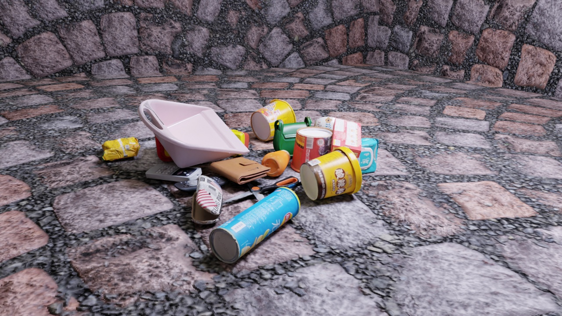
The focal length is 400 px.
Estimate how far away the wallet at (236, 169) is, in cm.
105.4
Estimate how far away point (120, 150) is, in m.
1.204
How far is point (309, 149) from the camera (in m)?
1.099
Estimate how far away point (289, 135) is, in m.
1.213
